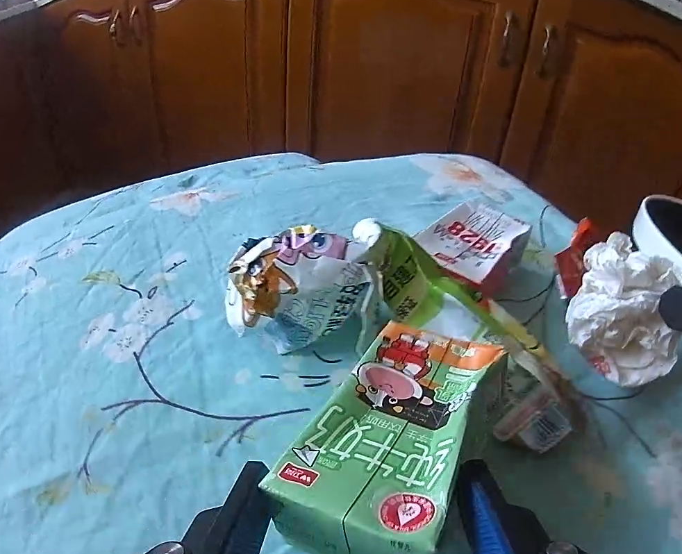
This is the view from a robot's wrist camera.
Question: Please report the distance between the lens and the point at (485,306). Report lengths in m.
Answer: 0.180m

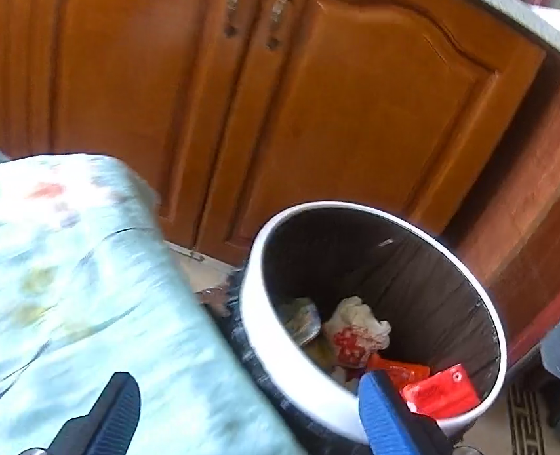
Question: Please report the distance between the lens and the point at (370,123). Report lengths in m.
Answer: 0.641m

